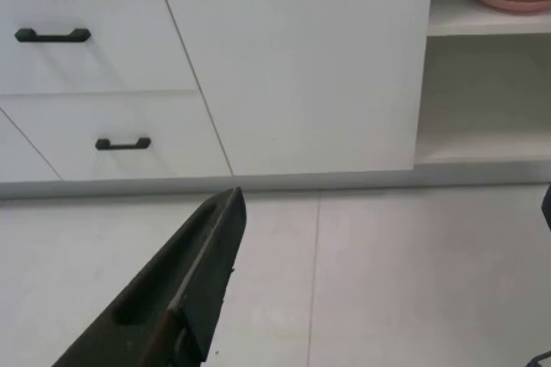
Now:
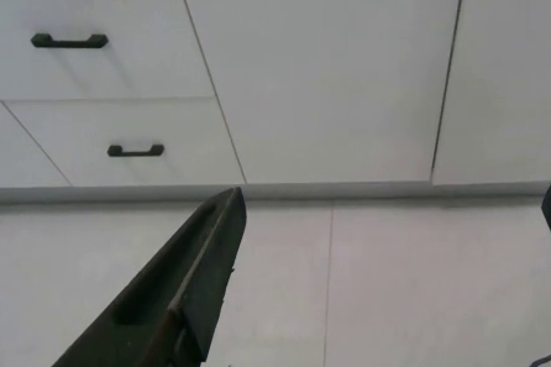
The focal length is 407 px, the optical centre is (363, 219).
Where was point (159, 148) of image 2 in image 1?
[146, 141]
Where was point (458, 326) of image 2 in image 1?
[443, 313]
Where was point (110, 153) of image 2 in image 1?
[98, 147]
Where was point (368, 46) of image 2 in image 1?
[346, 36]
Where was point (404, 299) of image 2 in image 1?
[389, 287]
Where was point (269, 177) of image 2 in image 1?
[256, 169]
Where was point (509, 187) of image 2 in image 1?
[495, 176]
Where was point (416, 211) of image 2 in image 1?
[403, 202]
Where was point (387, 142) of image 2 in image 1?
[370, 132]
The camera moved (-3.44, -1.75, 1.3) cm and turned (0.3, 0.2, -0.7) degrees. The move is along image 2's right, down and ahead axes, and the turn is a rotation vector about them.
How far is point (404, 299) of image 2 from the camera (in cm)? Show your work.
In image 1: (389, 287)
Lens distortion: small
Corrected for the turn = (389, 287) rotated by (-0.3, -0.2, 0.7) degrees = (387, 289)
Shift in x = 387 − 404 = -17 px
Pixels from centre = 387 − 363 = 24 px
Depth = (focal length × move right − pixels from centre × move ahead) / shift = (407 × (-3.44) − 24 × 1.3) / (-17) = (-1400.08 − 31.2) / (-17) = -1431.28 / (-17) = 84.2 cm
